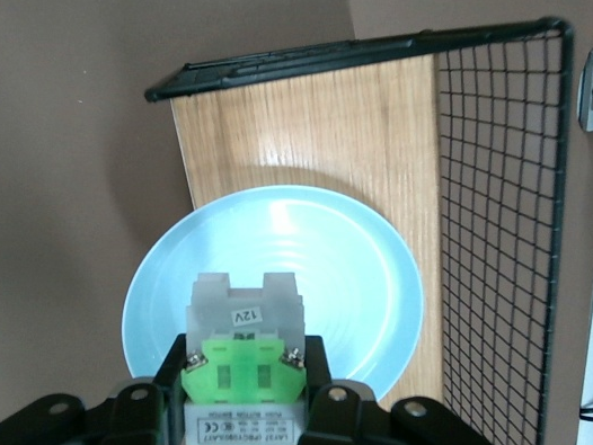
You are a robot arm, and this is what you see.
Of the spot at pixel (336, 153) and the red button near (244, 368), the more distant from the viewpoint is the spot at pixel (336, 153).
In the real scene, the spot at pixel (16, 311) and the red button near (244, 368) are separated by 389 mm, point to point.
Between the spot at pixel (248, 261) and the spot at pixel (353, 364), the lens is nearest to the spot at pixel (248, 261).
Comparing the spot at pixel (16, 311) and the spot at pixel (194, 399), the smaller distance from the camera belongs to the spot at pixel (194, 399).
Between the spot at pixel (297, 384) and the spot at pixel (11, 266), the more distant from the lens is the spot at pixel (11, 266).
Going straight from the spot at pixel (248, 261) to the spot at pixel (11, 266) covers 274 mm.
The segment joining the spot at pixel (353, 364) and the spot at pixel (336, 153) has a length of 151 mm.
